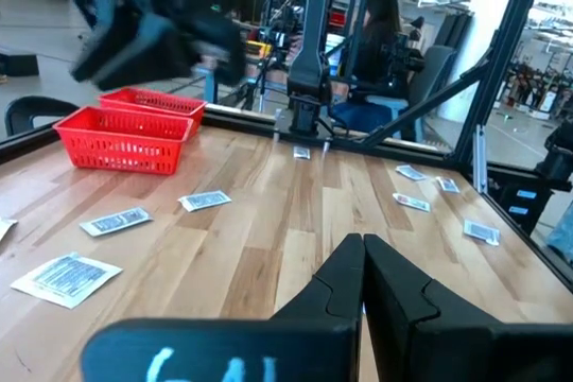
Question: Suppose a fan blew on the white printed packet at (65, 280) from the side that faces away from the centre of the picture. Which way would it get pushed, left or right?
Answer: right

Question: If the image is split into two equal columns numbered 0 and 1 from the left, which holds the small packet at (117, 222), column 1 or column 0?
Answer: column 0

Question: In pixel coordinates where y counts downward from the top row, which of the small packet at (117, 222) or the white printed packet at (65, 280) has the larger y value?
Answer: the white printed packet

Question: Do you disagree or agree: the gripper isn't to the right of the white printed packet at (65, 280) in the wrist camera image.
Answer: disagree

